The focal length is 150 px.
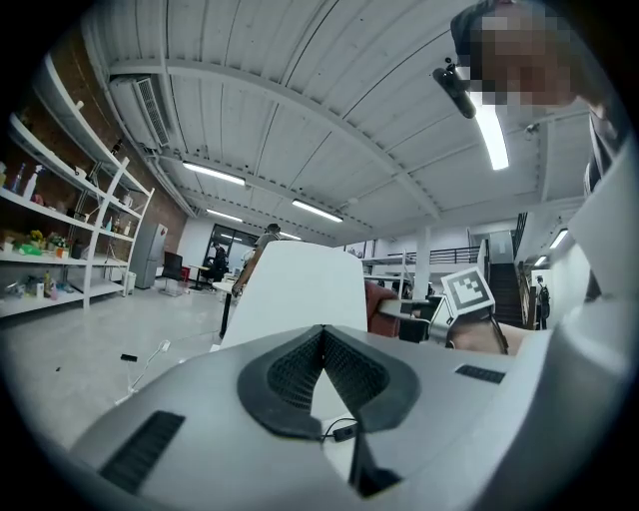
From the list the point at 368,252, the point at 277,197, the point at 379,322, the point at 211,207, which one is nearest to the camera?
the point at 379,322

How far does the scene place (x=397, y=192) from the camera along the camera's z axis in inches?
99.34

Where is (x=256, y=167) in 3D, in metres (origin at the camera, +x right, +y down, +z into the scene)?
(-1.229, -1.660, 2.538)

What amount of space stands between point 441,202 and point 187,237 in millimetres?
7341

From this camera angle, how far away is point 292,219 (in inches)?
187.90

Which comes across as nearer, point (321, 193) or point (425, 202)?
point (425, 202)

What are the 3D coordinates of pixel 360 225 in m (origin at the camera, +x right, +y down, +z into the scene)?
(1.152, -0.801, 4.129)

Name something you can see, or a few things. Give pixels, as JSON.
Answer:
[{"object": "lamp", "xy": [299, 294]}]

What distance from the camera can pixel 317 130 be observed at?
165.0cm

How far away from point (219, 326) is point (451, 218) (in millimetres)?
4756

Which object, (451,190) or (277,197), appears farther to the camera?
(277,197)

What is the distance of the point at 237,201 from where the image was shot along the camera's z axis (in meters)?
4.062

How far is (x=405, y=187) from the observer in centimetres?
206.3

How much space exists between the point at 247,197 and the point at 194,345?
143.81 inches

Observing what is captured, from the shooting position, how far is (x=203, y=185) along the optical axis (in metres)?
3.310

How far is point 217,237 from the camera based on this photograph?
4542 mm

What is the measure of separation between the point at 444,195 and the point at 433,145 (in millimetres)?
1162

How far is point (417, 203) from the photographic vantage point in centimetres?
264.1
